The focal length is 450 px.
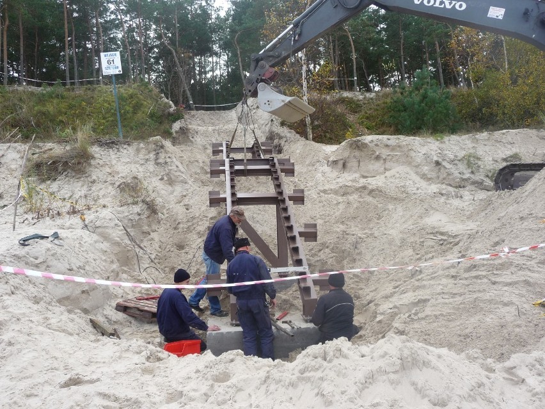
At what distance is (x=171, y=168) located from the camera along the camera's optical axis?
11656 mm

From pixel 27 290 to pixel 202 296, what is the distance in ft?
8.21

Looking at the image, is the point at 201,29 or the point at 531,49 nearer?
the point at 531,49

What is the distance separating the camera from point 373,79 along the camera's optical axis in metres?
33.3

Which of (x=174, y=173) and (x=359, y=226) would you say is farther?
(x=174, y=173)

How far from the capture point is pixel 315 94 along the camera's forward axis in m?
17.4

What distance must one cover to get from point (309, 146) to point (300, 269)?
6.93m

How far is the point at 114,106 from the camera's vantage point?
18578 millimetres

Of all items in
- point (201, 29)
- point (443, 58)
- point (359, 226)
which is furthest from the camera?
point (201, 29)

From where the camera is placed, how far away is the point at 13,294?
5.18 metres

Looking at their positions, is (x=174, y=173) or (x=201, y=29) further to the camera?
(x=201, y=29)

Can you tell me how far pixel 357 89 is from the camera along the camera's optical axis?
26281mm

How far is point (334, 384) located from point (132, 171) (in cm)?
913

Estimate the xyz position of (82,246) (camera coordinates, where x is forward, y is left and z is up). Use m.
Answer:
(7.19, 3.05, -0.67)

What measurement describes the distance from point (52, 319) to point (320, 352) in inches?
125

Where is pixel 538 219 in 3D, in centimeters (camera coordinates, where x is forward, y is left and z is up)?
(609, -361, -21)

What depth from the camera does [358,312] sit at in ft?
22.3

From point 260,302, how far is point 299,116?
2.96m

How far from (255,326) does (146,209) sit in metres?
4.88

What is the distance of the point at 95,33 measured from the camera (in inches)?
1238

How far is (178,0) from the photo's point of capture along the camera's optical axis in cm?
3369

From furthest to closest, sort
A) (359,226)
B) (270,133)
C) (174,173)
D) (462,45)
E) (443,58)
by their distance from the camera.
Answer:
(443,58), (462,45), (270,133), (174,173), (359,226)

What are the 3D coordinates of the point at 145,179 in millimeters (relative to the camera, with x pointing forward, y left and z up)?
(11078, 3139, 617)
